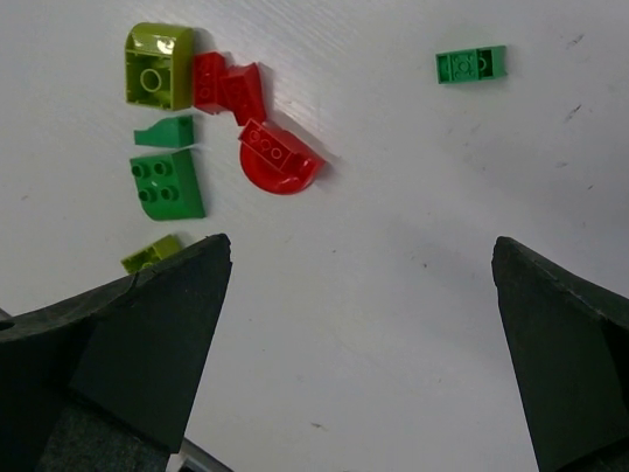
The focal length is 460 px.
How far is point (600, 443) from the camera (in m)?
0.08
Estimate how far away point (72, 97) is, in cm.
30.2
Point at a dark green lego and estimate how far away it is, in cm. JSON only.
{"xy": [466, 66], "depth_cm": 23.3}
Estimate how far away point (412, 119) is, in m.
0.26
